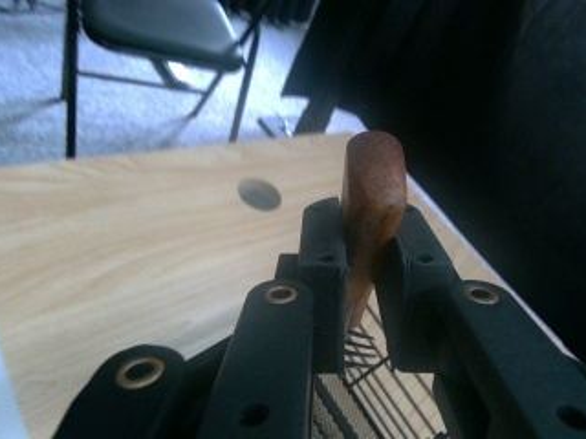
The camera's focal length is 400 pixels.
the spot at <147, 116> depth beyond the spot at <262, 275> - 1026 mm
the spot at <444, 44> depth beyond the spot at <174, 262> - 1019 mm
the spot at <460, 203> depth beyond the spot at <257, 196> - 890 mm
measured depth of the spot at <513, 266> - 1189 mm
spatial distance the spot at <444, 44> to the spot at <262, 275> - 1324 mm
